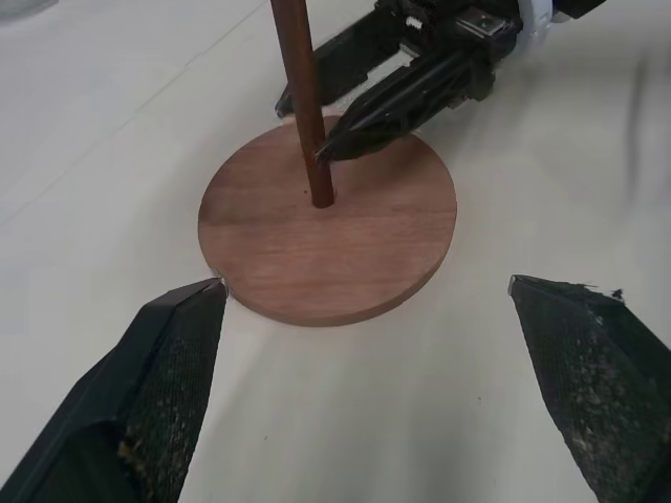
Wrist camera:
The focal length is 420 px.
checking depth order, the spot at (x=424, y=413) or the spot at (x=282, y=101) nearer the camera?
The spot at (x=424, y=413)

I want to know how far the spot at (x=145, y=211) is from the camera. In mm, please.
260 millimetres

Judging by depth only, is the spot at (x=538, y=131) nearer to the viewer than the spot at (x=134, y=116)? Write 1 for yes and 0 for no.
1

